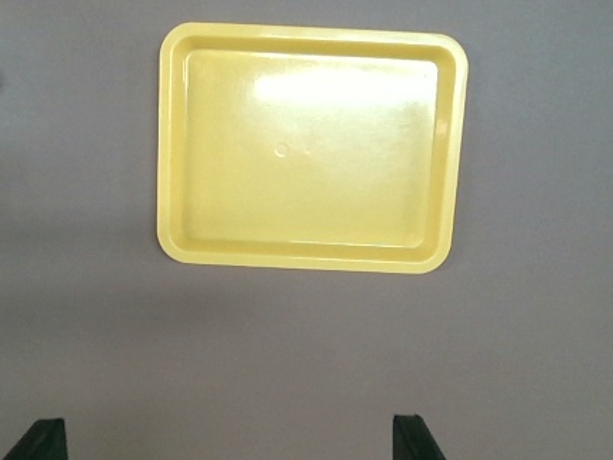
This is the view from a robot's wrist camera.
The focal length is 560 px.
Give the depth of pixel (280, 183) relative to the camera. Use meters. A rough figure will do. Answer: approx. 0.64 m
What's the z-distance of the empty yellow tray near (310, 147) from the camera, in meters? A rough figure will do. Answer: approx. 0.64 m
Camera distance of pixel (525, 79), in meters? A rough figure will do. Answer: approx. 0.64 m
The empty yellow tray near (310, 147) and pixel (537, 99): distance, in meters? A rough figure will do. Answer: approx. 0.26 m
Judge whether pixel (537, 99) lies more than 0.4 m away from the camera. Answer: yes
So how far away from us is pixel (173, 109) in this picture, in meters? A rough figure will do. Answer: approx. 0.61 m
